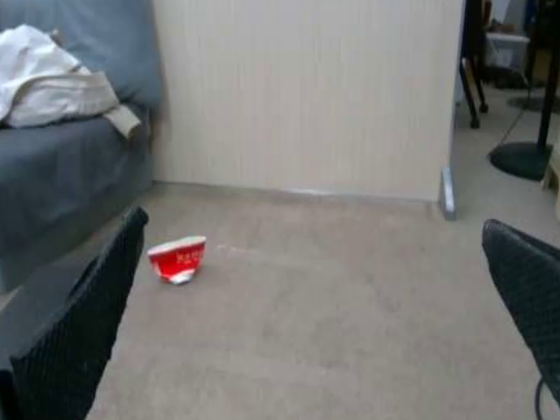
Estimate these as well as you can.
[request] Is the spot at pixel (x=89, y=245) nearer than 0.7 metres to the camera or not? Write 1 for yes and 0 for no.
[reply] 0
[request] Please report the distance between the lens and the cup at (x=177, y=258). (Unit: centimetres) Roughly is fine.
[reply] approximately 108 centimetres
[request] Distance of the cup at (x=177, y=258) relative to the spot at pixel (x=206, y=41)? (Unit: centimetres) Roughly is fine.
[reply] approximately 73 centimetres
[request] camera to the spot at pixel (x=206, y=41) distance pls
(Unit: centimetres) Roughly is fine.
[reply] approximately 153 centimetres
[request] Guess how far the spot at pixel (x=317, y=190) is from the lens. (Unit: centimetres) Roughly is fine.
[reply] approximately 157 centimetres
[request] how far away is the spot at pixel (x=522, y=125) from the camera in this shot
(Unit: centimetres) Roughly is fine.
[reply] approximately 231 centimetres
